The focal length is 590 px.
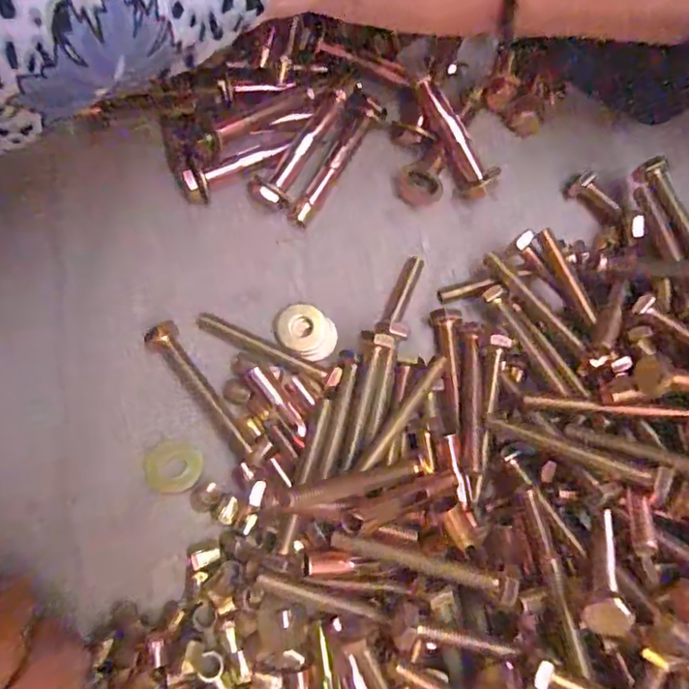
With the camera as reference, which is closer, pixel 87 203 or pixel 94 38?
pixel 94 38

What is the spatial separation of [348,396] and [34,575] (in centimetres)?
13.4

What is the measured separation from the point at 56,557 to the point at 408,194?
206 millimetres

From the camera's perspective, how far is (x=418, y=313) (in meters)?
0.259

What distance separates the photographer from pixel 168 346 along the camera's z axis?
0.238 metres

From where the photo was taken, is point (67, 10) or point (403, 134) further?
point (403, 134)

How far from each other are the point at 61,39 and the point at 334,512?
6.49 inches

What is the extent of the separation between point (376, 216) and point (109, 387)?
0.442ft

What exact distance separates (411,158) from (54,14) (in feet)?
0.547

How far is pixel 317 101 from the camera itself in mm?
258

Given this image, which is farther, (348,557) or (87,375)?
(87,375)

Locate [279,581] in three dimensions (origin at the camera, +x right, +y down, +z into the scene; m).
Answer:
(-0.023, 0.084, 0.210)

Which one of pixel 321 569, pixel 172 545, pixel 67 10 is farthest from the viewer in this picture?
pixel 172 545

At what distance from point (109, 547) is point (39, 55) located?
0.566 feet

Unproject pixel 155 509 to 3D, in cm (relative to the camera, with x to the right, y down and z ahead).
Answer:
(-7.3, 6.4, 23.0)

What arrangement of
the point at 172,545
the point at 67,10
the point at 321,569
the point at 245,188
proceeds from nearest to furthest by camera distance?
the point at 67,10
the point at 321,569
the point at 172,545
the point at 245,188

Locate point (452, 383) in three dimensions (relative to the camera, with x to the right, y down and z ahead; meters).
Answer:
(0.044, 0.016, 0.242)

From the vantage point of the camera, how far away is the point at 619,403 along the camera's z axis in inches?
8.59

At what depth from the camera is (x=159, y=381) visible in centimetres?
24.3

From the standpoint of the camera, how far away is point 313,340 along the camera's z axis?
249 millimetres

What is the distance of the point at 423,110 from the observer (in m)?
0.261

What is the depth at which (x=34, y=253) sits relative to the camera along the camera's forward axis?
0.231m

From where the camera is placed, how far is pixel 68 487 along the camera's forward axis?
0.227m
